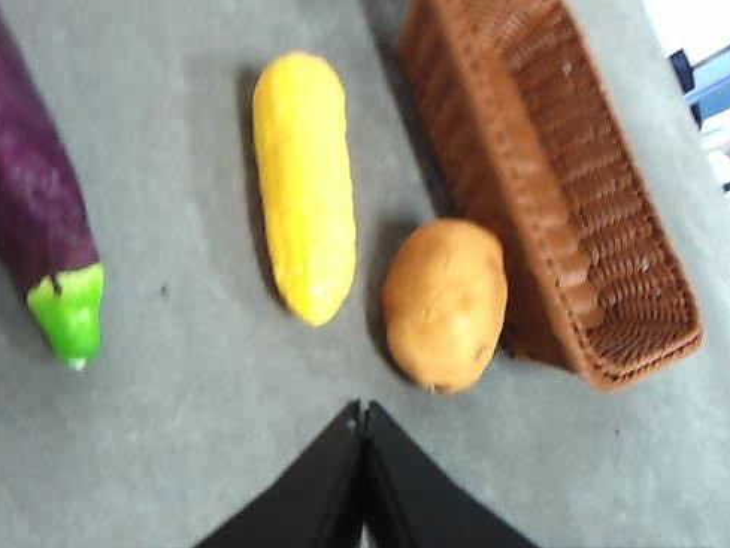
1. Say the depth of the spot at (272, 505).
90 mm from the camera.
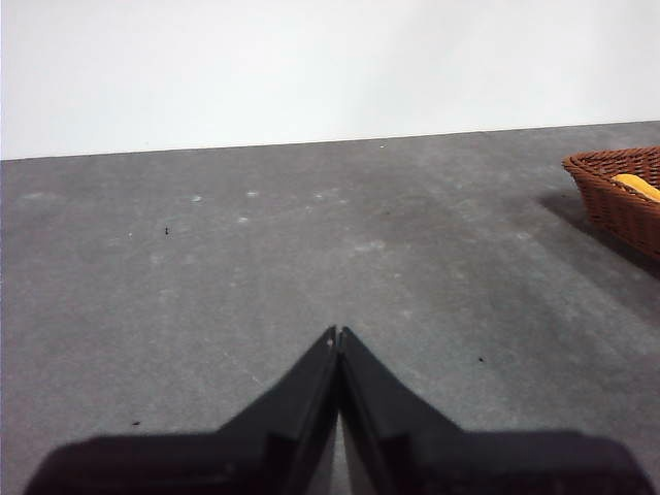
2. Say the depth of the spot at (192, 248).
446 mm from the camera.
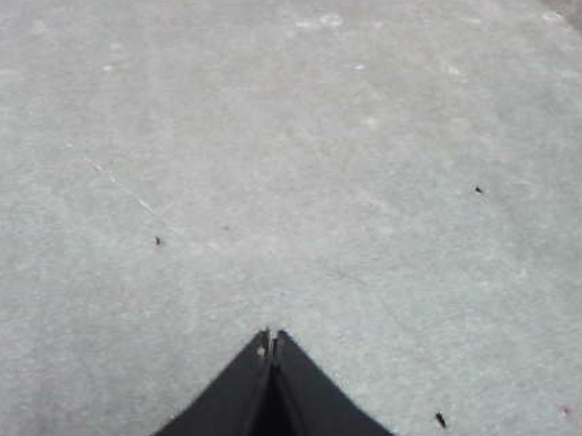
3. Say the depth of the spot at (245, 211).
262 mm from the camera.
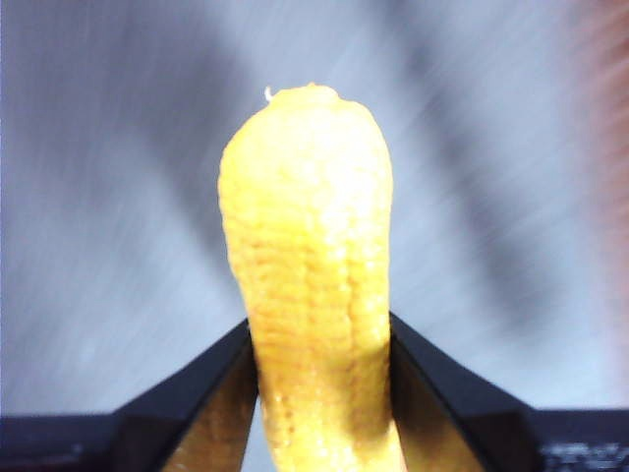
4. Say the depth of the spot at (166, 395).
92 mm from the camera.
